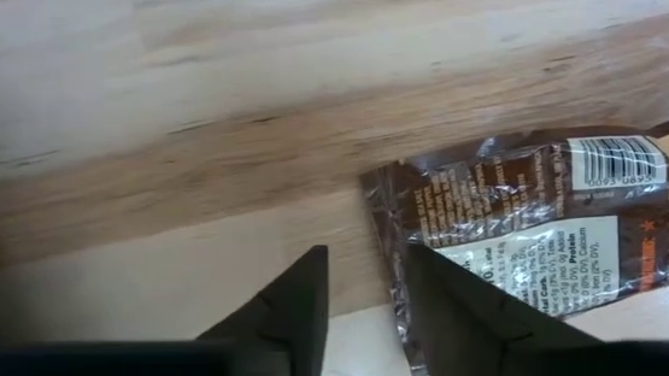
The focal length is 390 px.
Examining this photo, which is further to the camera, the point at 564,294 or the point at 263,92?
the point at 564,294

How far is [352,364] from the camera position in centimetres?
13.8

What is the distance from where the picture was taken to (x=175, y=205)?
0.360 feet

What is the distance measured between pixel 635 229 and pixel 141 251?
0.503ft

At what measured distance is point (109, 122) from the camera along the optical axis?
10.1cm

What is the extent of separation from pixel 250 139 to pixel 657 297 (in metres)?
0.179

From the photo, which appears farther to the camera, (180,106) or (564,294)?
(564,294)

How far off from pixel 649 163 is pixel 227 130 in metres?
0.131

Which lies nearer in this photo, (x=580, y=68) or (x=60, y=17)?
(x=60, y=17)

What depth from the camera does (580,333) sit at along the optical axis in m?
0.060

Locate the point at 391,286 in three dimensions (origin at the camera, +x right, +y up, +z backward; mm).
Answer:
(19, -33, -129)

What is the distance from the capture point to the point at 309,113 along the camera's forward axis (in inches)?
4.35

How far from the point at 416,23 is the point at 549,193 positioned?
6.5 centimetres

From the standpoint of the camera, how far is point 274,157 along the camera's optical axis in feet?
0.367

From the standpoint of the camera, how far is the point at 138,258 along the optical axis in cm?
11.2

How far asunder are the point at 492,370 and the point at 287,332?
0.108 ft

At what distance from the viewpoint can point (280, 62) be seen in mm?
105

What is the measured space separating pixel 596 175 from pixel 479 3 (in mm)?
64

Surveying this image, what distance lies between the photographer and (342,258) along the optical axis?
0.125m

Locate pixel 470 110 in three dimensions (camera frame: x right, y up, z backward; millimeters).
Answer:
(42, 24, -121)

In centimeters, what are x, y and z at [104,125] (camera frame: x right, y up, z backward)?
(-5.9, 1.6, -10.1)
